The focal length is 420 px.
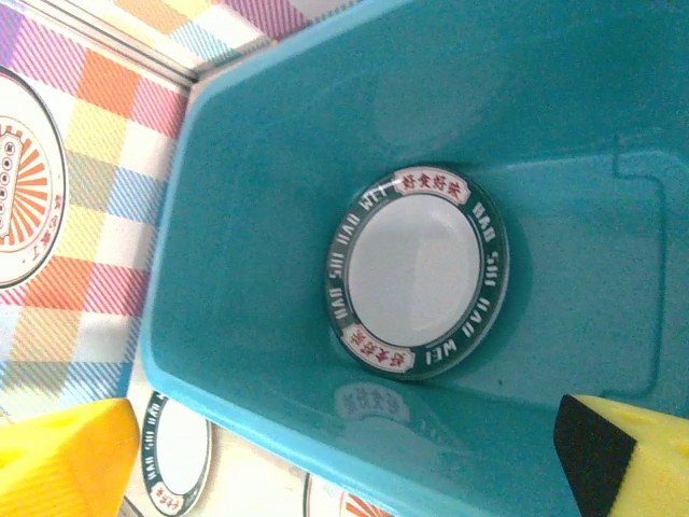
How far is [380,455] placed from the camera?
0.174m

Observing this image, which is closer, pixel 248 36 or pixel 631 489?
pixel 631 489

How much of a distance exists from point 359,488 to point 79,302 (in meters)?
0.723

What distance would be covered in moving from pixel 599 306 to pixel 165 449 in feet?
1.883

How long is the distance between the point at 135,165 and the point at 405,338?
65.1 cm

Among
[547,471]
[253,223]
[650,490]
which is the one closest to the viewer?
[650,490]

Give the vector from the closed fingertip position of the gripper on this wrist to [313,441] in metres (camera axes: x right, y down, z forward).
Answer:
(-0.013, 0.044, 0.092)

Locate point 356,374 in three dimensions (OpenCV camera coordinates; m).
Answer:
(0.014, 0.095, 0.351)

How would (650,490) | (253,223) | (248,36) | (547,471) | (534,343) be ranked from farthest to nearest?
(248,36), (253,223), (534,343), (547,471), (650,490)

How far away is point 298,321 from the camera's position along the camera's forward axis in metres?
0.395

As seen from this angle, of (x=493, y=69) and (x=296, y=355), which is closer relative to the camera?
(x=493, y=69)

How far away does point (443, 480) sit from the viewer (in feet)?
0.509

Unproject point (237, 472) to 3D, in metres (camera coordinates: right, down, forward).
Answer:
(-0.118, 0.244, 0.484)

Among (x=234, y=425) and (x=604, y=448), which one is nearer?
(x=604, y=448)

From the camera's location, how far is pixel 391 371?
1.122 feet

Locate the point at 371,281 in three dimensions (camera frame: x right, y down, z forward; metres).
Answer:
(0.029, 0.019, 0.382)

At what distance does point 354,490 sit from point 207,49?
742 millimetres

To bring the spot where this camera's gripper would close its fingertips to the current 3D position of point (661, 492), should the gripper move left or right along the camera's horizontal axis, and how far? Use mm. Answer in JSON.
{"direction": "right", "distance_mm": 48}

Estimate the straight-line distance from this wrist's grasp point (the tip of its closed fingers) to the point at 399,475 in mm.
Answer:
83

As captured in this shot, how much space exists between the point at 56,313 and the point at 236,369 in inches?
22.25

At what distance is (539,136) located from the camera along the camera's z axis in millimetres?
284

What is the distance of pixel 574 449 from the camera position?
8.7 centimetres

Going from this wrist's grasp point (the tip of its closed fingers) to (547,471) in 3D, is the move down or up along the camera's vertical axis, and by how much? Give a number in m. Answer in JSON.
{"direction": "down", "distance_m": 0.054}

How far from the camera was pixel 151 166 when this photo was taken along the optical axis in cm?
79.6

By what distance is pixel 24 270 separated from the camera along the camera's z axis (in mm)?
653

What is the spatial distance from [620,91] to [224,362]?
30.1 centimetres

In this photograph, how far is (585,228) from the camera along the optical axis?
28.8 cm
